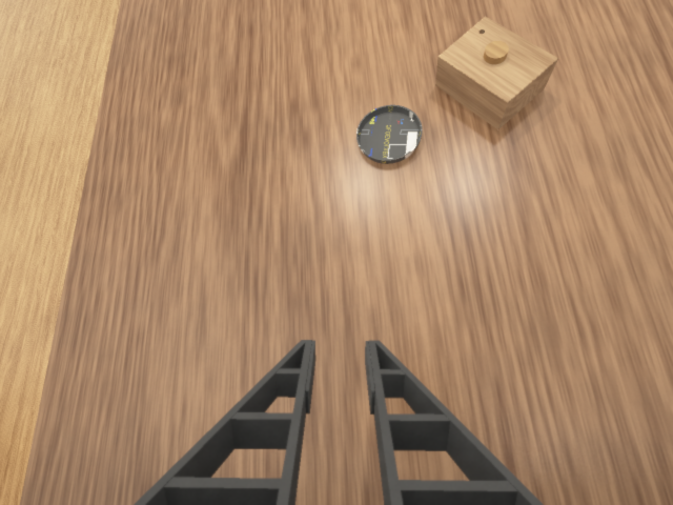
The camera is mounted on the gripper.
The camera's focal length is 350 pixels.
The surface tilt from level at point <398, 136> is 0 degrees.
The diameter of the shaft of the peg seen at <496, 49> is 2.0cm.
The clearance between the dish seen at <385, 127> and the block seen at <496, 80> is 4.3cm.
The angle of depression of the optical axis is 69 degrees.
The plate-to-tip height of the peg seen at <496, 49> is 0.7cm.
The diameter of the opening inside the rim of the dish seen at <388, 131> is 6.2cm.
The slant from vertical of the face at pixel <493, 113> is 0 degrees.
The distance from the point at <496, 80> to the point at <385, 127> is 10.6cm.
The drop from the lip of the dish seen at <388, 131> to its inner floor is 0.7cm.
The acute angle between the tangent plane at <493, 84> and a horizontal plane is 1 degree.
